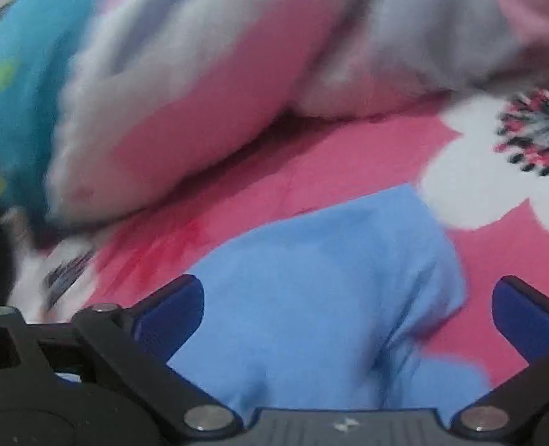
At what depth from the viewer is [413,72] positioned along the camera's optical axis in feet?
1.163

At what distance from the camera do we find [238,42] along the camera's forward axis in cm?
37.6

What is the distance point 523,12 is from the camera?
0.279 m

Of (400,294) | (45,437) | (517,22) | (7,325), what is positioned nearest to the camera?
(45,437)

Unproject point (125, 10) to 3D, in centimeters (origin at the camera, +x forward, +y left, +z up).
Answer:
(38.0, 14.2, 18.8)

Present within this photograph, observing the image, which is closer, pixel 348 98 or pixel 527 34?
pixel 527 34

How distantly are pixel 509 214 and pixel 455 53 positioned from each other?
15.6 cm

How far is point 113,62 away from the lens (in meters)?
0.382

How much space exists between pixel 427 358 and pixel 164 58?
0.321 m

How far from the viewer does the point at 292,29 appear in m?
0.377

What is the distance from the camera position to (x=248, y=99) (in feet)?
1.373

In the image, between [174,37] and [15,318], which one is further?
[174,37]

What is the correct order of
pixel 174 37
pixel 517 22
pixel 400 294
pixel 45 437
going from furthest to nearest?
pixel 174 37 → pixel 517 22 → pixel 400 294 → pixel 45 437

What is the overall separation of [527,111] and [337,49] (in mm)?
175

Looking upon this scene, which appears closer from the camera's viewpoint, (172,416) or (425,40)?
(172,416)

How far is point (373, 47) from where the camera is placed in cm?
36.4

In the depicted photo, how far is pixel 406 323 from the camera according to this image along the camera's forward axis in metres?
0.194

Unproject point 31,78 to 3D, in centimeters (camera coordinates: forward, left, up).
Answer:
(56.2, 34.2, 18.8)

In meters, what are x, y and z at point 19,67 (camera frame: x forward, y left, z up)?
(0.558, 0.364, 0.204)

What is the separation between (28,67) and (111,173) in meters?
0.270

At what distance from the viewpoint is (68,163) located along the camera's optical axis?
1.426 feet

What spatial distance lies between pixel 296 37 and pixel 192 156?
155 mm

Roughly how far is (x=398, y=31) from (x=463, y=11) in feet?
0.193
